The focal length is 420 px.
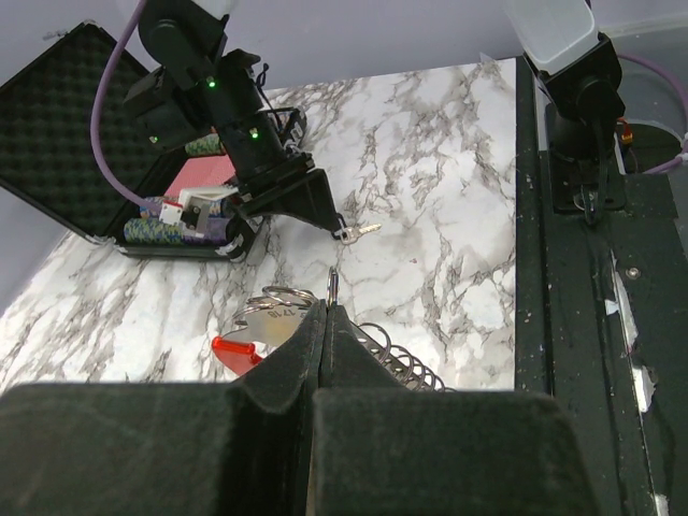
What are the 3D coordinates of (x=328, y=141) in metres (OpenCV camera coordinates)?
(-0.029, -0.192, 0.664)

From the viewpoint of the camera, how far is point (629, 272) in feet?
1.297

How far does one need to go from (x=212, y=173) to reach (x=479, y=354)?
473 mm

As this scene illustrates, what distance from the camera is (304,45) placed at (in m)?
0.777

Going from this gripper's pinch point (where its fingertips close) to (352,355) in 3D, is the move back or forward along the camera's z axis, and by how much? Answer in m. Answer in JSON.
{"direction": "back", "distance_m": 0.051}

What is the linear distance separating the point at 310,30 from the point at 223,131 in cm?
45.4

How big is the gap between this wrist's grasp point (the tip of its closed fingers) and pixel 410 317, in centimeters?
29.6

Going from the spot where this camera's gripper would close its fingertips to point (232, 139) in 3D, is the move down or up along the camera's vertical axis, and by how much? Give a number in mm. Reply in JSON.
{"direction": "up", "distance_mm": 139}

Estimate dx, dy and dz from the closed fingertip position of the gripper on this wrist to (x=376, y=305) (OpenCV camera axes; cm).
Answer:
(3.8, 2.7, 30.4)

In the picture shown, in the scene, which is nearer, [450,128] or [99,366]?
[99,366]

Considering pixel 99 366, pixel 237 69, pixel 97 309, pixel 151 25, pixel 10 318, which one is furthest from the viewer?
pixel 10 318

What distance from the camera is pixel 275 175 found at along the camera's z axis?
42.6 cm

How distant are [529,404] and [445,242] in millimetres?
460

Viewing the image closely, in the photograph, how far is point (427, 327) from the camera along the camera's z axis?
42.2cm

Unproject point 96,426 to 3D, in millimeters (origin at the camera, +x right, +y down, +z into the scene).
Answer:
(-19, 12, 32)

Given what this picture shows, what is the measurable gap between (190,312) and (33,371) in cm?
21.9

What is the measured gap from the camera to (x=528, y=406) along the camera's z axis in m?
0.033

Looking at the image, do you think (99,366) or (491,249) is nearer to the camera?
(491,249)

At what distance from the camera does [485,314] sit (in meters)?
0.414

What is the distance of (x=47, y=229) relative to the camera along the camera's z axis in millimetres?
690

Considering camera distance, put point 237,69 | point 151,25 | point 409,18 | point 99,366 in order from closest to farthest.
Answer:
point 151,25
point 237,69
point 99,366
point 409,18

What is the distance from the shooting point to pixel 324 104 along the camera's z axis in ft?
2.409

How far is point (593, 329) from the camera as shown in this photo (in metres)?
0.377

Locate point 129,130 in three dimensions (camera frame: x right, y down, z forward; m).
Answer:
(-0.344, -0.210, 0.660)

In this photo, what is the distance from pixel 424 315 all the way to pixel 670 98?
1.410ft

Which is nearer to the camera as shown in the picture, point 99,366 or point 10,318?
point 99,366

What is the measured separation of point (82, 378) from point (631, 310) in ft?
1.949
